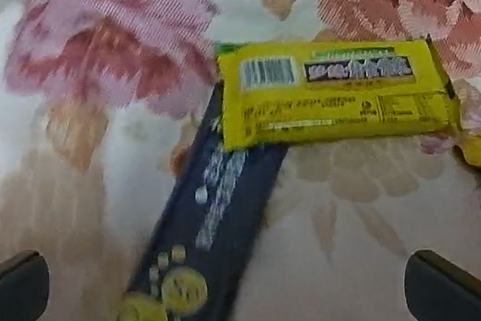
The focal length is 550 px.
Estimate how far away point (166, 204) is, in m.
0.22
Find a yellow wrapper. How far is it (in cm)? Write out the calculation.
Pixel: (335, 94)
Endpoints: (222, 98), (450, 81)
Apparent span = √((450 − 222)² + (98 − 81)²) = 229 px
Physical span ≈ 10.6 cm
Distance from the camera = focal length × physical span ÷ apparent span = 550 × 10.6 ÷ 229 = 25.5 cm
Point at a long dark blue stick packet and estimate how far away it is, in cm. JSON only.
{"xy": [198, 240], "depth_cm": 20.4}
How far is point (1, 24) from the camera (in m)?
0.26
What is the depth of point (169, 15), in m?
0.25
